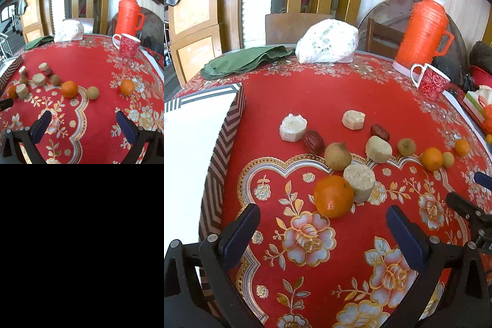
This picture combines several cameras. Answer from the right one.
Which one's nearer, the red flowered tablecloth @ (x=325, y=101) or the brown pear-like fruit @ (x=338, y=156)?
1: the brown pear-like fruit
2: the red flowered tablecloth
1
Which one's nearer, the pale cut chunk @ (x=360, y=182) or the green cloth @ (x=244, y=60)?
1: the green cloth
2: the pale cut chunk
2
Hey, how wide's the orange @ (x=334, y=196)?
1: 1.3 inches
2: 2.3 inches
1
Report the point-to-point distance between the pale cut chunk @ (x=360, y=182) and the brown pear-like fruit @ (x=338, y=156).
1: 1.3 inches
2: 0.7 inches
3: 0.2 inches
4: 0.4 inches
1
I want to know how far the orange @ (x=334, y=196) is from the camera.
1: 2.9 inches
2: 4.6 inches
2
